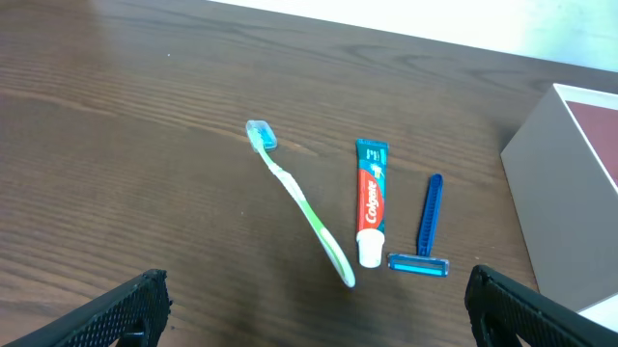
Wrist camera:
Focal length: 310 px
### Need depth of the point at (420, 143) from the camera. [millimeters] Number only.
352

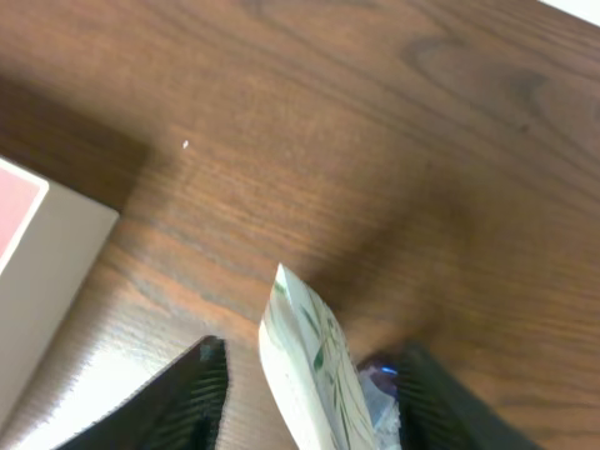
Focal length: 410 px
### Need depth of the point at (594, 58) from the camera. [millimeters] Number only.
328

